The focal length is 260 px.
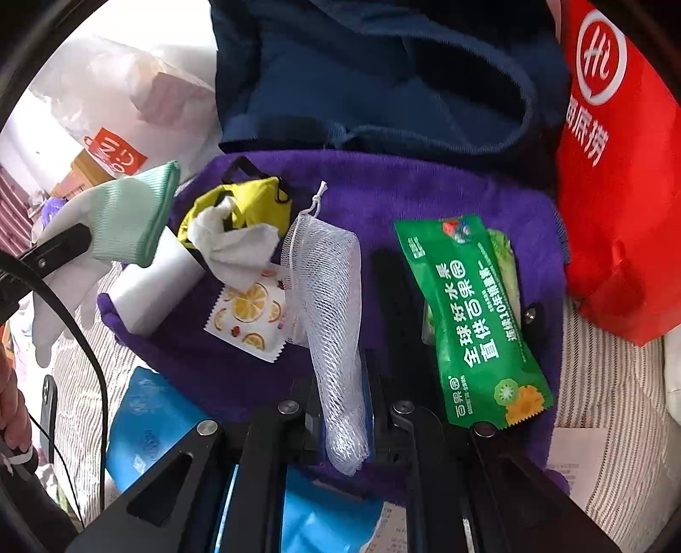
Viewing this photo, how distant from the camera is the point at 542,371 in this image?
10.1cm

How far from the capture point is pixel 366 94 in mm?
200

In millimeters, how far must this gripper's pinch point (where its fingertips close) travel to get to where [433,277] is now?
62

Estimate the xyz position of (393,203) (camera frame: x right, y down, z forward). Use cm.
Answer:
(3.7, -6.6, 19.3)

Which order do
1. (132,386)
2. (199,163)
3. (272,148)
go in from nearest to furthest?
(132,386) → (272,148) → (199,163)

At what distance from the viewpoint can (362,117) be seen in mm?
201

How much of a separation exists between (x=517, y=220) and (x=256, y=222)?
191 millimetres

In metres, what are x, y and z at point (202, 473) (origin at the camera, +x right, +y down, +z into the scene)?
(-0.036, 0.046, 0.047)

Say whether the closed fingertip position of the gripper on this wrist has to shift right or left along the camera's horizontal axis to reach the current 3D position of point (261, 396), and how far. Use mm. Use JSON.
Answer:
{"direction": "left", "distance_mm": 52}

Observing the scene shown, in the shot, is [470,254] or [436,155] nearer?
[470,254]

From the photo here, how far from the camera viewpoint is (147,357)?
13.8 centimetres

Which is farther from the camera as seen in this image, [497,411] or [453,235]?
[453,235]

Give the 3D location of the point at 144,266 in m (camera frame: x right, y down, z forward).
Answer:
(-0.104, -0.012, 0.107)

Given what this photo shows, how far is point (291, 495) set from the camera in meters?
0.075

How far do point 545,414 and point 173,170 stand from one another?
0.783ft

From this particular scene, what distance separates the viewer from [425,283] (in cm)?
13.2

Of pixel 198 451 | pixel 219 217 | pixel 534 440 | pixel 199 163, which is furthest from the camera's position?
pixel 199 163

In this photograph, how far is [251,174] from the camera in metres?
0.202

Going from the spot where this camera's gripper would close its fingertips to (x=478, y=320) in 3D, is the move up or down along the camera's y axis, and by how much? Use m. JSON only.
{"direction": "up", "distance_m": 0.022}

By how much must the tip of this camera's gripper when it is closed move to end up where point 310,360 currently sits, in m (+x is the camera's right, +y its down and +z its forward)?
(-0.022, 0.006, 0.023)

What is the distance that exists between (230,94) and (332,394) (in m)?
0.342

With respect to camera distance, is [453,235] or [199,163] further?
[199,163]

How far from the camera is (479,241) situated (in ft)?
0.450

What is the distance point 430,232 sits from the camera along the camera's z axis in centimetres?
14.6

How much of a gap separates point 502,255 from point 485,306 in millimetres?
43

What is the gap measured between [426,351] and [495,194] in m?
0.121

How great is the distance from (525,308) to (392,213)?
11.7 cm
